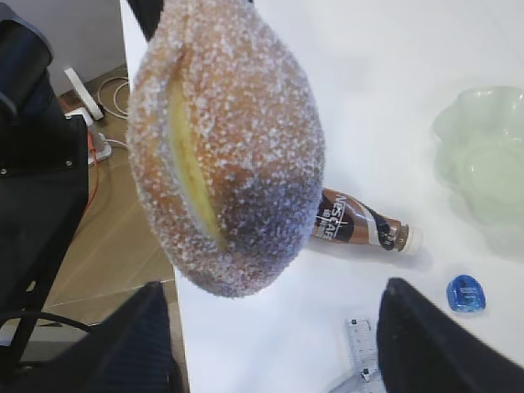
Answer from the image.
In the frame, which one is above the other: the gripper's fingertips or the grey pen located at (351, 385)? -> In the frame, the gripper's fingertips are above the grey pen located at (351, 385).
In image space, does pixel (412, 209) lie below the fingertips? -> No.
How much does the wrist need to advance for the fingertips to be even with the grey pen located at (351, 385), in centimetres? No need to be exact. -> Roughly 24 centimetres ahead of the tips.
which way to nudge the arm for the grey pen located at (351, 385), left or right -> For the grey pen located at (351, 385), it's right.
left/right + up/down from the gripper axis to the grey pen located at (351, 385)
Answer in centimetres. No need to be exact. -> It's 8 centimetres right and 29 centimetres down in the gripper's frame.
